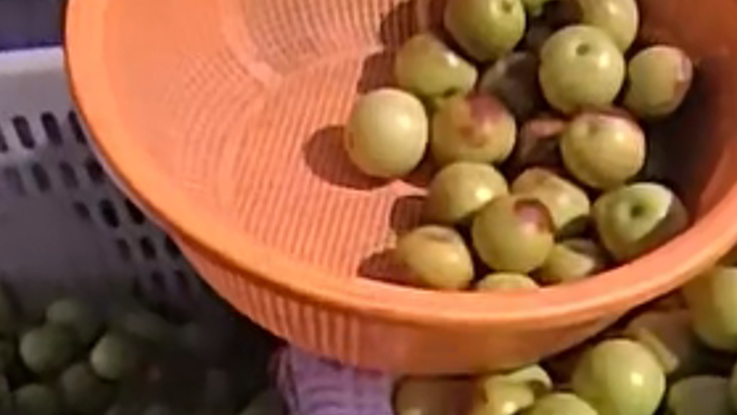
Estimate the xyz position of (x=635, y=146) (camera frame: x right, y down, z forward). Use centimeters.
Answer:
(10.6, -2.4, 58.0)

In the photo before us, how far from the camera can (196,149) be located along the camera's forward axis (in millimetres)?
654

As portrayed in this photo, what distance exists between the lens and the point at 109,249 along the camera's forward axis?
3.287 feet

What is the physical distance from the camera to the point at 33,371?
0.965m

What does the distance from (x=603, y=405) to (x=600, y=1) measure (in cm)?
19.5

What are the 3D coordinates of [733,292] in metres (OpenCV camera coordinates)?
(0.129, 0.030, 0.514)

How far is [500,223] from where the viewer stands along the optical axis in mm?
561

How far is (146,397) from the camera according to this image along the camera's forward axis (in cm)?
95.9

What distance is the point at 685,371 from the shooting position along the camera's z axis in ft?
1.705

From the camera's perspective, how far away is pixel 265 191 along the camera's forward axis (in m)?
0.634

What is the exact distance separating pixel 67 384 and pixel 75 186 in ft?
0.429

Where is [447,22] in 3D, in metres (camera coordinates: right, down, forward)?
(0.034, -0.080, 0.636)

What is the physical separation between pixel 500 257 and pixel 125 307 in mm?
483

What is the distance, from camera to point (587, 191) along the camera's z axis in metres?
0.592

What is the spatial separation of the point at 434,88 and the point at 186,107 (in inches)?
4.45

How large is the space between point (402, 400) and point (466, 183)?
0.089 m

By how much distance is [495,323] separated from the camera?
47.2 cm
